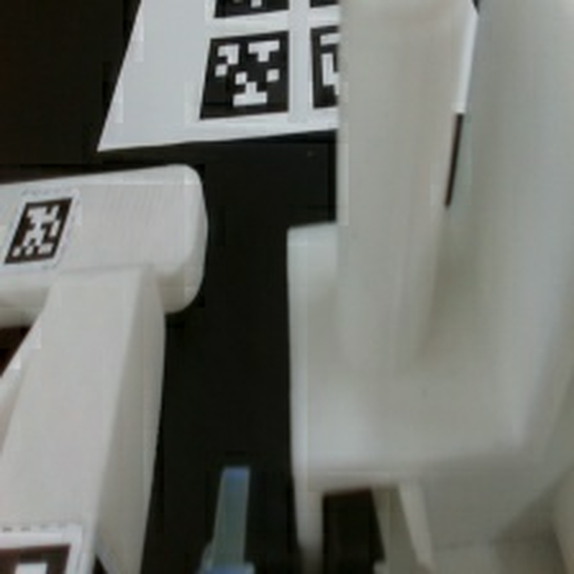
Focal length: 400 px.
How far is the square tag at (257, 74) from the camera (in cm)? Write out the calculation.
Real size ~ 4.7 cm
Edge pixels: (206, 78), (287, 72)
Size in the image = sqrt((287 - 206)**2 + (78 - 72)**2) = 81 px
Depth = focal length * real size / size in the image = 400 * 4.7 / 81 = 23.2 cm
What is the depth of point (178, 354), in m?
0.156
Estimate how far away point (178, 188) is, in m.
0.163
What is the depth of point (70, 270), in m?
0.149
